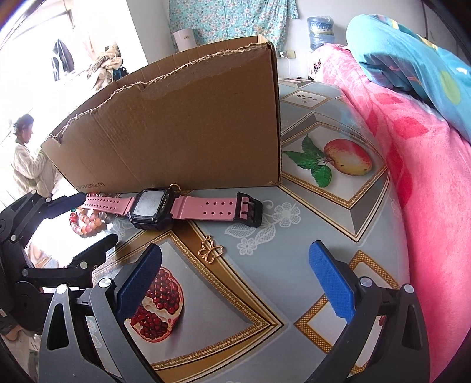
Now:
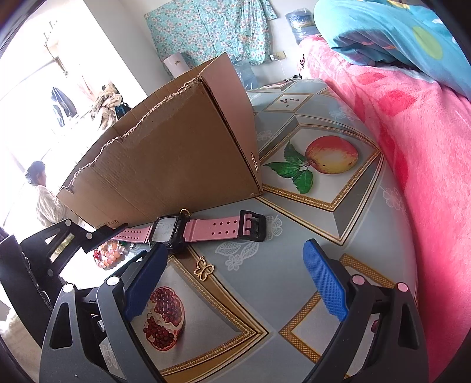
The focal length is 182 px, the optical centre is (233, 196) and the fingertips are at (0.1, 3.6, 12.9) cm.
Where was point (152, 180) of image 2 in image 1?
[162, 142]
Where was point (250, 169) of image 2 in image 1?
[279, 151]
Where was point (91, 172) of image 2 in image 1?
[90, 121]
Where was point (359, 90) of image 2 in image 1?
[376, 107]
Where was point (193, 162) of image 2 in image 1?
[221, 131]
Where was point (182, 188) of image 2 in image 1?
[194, 159]
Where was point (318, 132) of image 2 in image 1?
[336, 133]
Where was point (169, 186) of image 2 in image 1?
[181, 153]
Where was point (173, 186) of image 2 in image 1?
[185, 154]
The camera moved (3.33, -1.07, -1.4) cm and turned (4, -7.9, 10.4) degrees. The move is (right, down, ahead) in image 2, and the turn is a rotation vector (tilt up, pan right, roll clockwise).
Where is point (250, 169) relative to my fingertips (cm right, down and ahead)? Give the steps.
Same point in image 1: (279, 151)
Lens distortion: small
With the camera's turn undone = (279, 151) rotated by (-4, 7.9, -10.4) degrees = (298, 153)
Shift in x = 298 - 250 = 48 px
Pixels from centre = 298 - 233 = 65 px
Depth = (focal length * move right - pixels from centre * move ahead) / shift = (182 * 3.33 - 65 * (-1.4)) / 48 = (606.06 - (-91)) / 48 = 697.06 / 48 = 14.5 cm
Right of the camera = (x - centre x) * depth / focal length = (250 - 233) * 14.5 / 182 = 1.4 cm
Down from the camera = (y - centre y) * depth / focal length = (169 - 196) * 14.5 / 182 = -2.2 cm
Offset = (right, down, depth) - fingertips = (1.4, -2.2, 14.5) - (0.1, 3.6, 12.9) = (1.3, -5.8, 1.6) cm
Between the fingers? no
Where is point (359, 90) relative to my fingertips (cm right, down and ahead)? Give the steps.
Same point in image 1: (376, 107)
Lens distortion: too large to triangulate
Depth by eye ≈ 18.3 cm
Right of the camera ≈ 18.4 cm
Down from the camera ≈ -15.4 cm
Offset = (right, down, depth) - fingertips = (18.4, -15.4, 18.3) - (0.1, 3.6, 12.9) = (18.3, -19.0, 5.4) cm
Between the fingers? no
